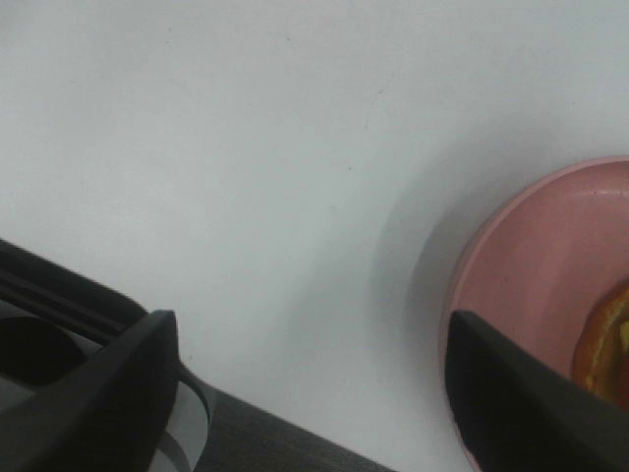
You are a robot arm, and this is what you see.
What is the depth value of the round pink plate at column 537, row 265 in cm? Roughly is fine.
28
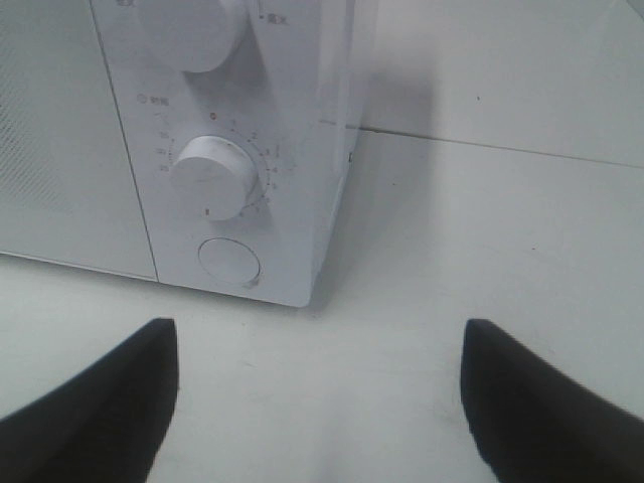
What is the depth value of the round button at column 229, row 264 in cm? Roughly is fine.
28
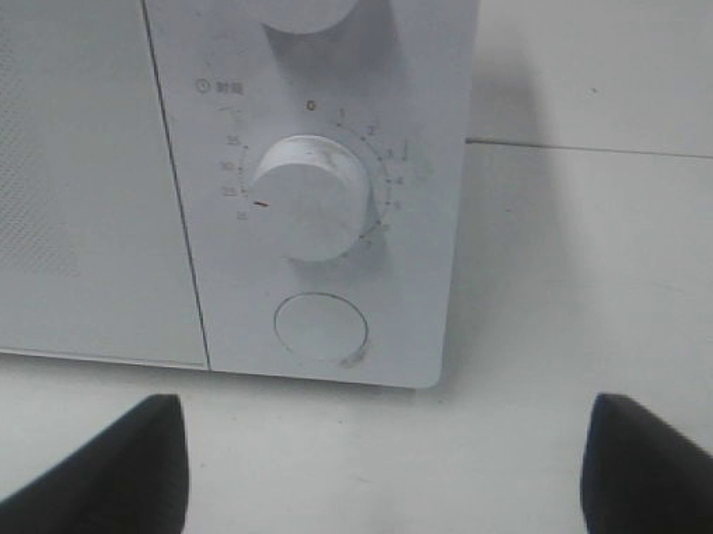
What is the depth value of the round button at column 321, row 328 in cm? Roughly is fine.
26
